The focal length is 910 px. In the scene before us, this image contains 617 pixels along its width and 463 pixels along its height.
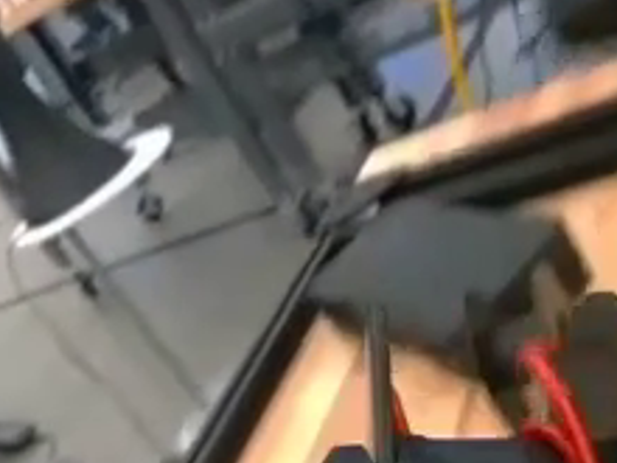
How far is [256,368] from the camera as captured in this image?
21.64 inches

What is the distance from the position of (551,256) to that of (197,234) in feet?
9.575

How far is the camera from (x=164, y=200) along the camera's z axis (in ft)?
12.865

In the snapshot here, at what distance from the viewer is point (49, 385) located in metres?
2.888

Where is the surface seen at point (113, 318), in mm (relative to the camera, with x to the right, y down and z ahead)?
(-668, 301, 3096)

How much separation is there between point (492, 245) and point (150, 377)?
7.120ft

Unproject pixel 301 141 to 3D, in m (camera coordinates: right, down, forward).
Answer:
(-0.022, -0.253, 2.669)

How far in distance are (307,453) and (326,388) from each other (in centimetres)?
5.2

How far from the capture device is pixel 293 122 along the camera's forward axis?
2.650 m

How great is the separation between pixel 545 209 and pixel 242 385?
0.701ft

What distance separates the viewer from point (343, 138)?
308.0cm

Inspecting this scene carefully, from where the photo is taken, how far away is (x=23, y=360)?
3.229m

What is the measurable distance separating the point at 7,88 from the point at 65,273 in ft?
7.099

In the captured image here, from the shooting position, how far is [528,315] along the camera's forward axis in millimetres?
439

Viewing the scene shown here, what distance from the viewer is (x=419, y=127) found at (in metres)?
2.981

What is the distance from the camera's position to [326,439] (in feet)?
1.576

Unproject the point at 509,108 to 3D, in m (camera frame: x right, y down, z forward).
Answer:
(0.156, -0.095, 0.726)
